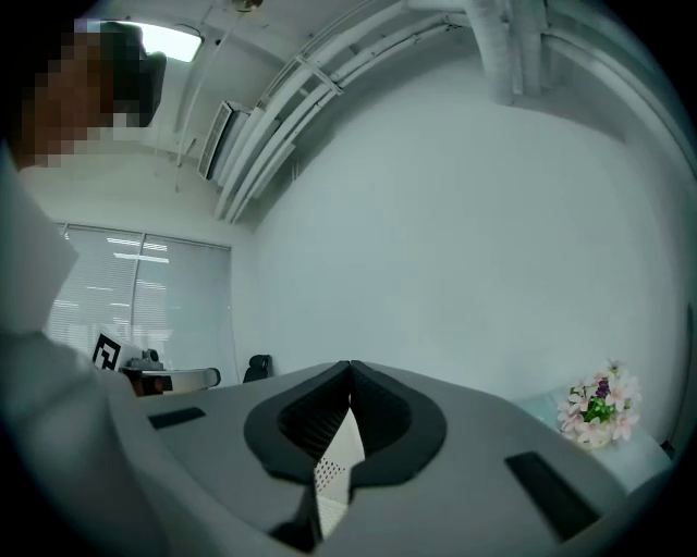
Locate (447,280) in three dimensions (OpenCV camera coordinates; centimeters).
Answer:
(37.4, 0.8, 58.3)

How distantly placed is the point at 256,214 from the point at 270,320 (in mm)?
1542

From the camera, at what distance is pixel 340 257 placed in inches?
37.39

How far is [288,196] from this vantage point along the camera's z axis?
1.480 m

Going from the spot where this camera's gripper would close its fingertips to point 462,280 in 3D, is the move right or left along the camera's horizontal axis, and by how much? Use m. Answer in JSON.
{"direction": "right", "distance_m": 0.426}

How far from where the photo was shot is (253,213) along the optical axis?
2.045 m

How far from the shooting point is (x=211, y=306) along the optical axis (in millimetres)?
1476

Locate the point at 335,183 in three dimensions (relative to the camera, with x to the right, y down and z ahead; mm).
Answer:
(-98, -652, 1036)

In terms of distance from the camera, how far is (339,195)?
1001 mm

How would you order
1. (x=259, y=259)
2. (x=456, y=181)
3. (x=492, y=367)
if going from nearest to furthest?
(x=492, y=367) < (x=456, y=181) < (x=259, y=259)

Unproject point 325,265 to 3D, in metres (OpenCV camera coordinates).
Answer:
(-0.159, -0.077, 1.028)

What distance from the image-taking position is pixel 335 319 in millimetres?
931

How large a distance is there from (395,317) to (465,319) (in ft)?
0.941

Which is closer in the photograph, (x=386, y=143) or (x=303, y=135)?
(x=386, y=143)

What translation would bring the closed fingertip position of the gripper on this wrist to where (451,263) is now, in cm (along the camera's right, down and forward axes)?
(39.7, -10.8, 47.1)

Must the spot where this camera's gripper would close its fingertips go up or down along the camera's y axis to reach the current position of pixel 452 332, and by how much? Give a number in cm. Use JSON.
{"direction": "down", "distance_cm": 15.3}

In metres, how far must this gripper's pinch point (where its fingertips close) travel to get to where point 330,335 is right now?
0.902

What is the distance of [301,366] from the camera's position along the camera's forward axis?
1.129 m

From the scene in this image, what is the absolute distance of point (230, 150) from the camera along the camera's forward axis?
3.647ft

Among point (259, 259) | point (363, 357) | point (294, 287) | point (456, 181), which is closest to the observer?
point (456, 181)

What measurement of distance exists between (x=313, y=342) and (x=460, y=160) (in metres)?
1.296

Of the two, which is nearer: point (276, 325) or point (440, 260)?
point (440, 260)

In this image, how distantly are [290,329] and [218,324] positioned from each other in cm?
98.8

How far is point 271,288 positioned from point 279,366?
0.733 metres

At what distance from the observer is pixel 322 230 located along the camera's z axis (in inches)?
42.24

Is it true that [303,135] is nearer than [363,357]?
No

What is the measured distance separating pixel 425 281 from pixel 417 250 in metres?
0.134
